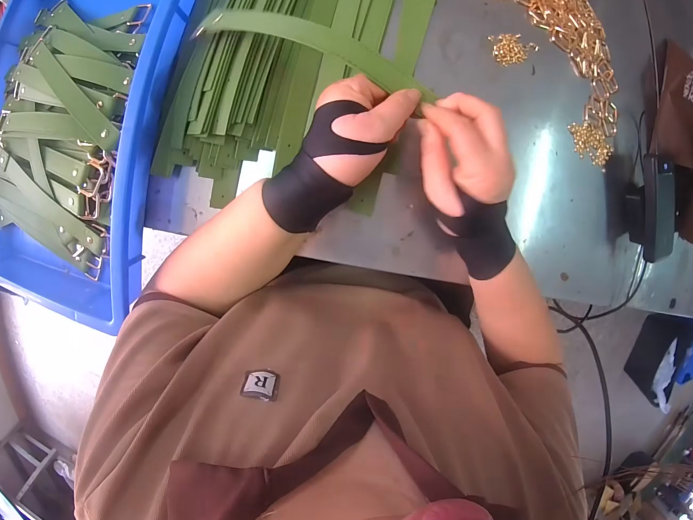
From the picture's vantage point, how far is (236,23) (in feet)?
0.72

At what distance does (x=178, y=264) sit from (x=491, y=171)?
0.29 m

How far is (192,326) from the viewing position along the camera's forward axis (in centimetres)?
25.1

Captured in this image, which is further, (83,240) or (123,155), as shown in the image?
(83,240)

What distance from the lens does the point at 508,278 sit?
0.28 meters

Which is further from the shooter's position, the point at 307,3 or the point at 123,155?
the point at 307,3

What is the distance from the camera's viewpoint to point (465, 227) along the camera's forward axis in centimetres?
27.5

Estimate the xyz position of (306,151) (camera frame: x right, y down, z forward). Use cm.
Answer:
(-3.1, -8.4, 24.2)

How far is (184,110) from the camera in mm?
266

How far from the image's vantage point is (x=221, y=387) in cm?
20.4

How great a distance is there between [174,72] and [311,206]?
22.8 centimetres

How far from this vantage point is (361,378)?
237mm

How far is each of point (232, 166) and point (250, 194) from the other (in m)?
0.06

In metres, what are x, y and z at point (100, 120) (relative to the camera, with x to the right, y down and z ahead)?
(-0.245, -0.136, 0.232)

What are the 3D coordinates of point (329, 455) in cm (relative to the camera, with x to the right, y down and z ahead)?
(-1.0, 12.3, 17.9)

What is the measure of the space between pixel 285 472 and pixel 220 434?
5.0cm

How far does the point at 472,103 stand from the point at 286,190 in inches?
6.54

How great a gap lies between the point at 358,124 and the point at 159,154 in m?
0.21

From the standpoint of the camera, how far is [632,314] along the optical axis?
1.31 metres

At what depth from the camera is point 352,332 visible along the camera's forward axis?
0.979ft
